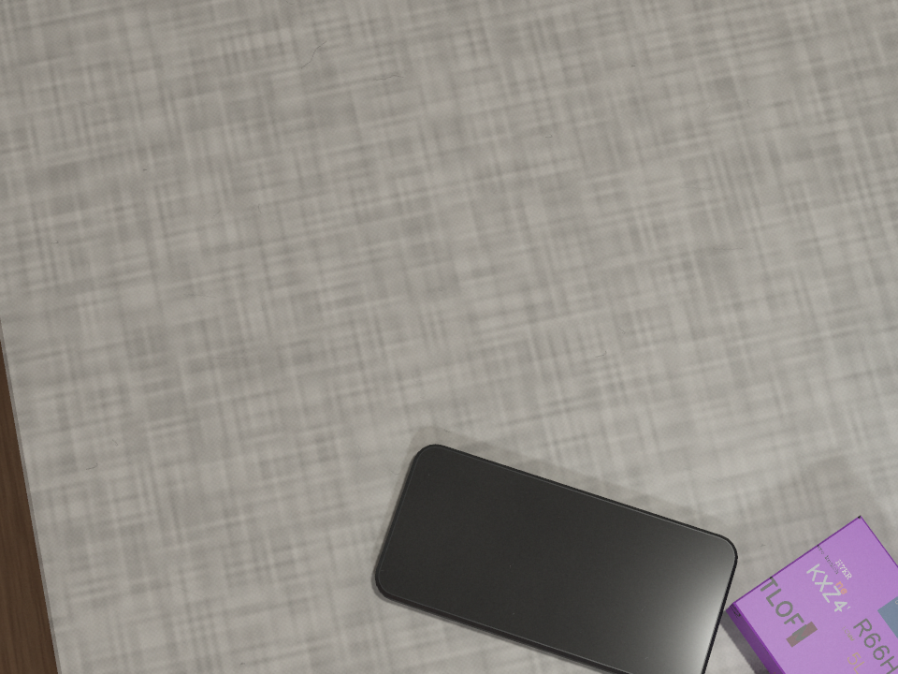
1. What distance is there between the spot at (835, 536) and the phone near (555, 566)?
12.2 cm
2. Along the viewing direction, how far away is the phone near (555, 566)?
88.8 cm
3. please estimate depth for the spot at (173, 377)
92.1 cm
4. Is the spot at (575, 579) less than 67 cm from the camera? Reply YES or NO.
NO
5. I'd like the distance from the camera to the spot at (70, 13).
97.0 cm
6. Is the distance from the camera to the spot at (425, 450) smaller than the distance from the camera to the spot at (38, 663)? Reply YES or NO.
YES
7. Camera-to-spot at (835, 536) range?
87.3 cm
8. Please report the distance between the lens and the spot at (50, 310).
93.0 cm
